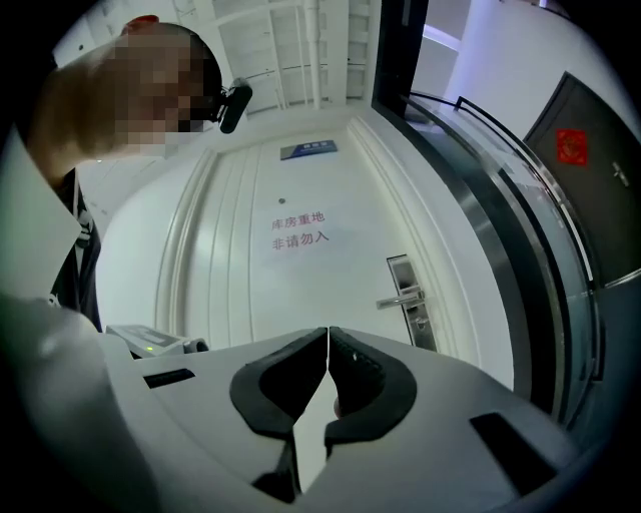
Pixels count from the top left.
Now find how far the point at (254,238) is from the point at (324,275). (in m) Return JSON.
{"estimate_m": 0.260}
From the camera's point of view, which is nearer: the point at (254,238) or the point at (453,316)? Return JSON.
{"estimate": "point at (453,316)"}
What's the range from the camera to the point at (427,315), in m? Return JSON.
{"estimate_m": 0.344}
Is the point at (314,284) at less than 0.23 metres from the camera? Return JSON.
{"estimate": false}
Which is nearer in depth, the point at (338,153) or the point at (376,270)? Return JSON.
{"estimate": "point at (376,270)"}
The point at (314,284) from the point at (376,270), distance, in m? Return JSON.
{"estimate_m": 0.175}
Estimate the distance from the camera to the point at (324,275). (in m) Return JSON.
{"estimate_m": 0.414}
